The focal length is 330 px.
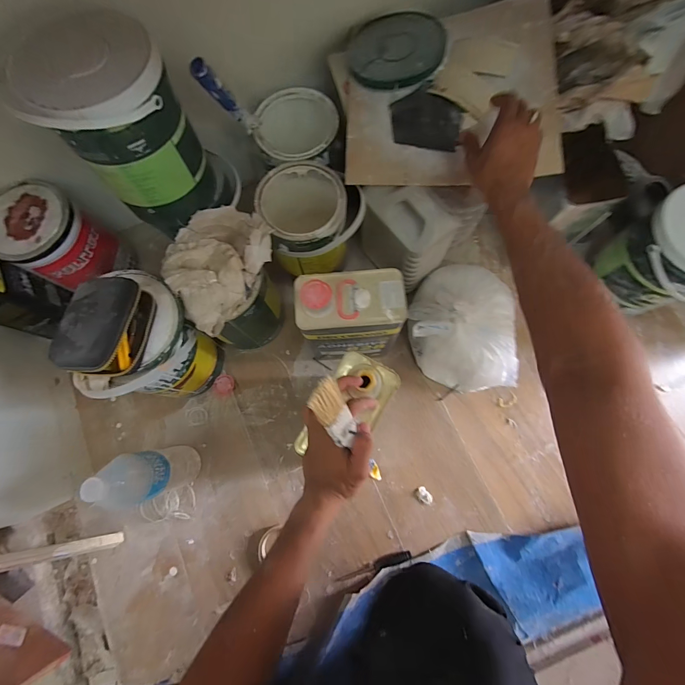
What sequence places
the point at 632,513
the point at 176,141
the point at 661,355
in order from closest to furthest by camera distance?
the point at 632,513
the point at 176,141
the point at 661,355

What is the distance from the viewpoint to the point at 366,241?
743mm

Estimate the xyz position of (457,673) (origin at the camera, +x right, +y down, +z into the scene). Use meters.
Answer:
(0.081, 0.232, 0.231)

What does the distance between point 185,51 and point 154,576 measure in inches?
37.41

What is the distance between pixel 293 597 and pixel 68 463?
730mm

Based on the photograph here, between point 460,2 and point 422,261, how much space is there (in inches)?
23.78

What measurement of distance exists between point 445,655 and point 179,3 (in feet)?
2.898

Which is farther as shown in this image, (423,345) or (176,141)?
(423,345)

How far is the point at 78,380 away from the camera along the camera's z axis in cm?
49.5

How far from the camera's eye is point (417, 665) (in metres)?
0.237

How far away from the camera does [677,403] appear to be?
2.238 ft

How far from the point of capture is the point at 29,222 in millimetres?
600

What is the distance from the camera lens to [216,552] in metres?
0.641

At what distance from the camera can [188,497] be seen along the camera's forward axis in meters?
0.653

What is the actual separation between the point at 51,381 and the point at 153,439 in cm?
28.1

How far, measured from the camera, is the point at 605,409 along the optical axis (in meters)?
0.244

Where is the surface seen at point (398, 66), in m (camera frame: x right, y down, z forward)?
(0.097, -0.473, 0.563)

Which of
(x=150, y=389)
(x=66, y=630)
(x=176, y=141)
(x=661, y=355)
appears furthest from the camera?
(x=661, y=355)

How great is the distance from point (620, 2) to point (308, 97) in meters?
0.526

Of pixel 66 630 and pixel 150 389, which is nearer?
pixel 150 389

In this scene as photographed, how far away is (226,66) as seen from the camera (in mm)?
607

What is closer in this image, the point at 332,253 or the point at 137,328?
the point at 137,328

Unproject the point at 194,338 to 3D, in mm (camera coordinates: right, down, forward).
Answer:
(-255, -8, 566)
